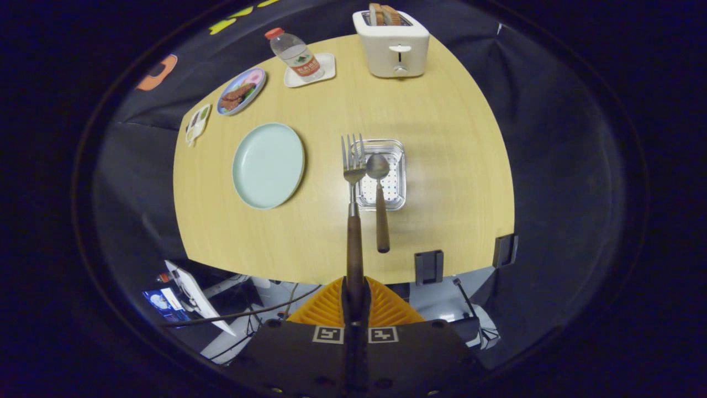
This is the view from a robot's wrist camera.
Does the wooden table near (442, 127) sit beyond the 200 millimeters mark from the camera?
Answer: yep
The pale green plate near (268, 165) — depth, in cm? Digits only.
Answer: 34.7
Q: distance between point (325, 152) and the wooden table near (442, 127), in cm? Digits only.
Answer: 23.9
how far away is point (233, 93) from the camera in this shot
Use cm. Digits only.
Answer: 32.7
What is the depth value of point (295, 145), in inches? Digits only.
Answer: 12.9
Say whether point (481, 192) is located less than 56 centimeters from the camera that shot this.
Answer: yep
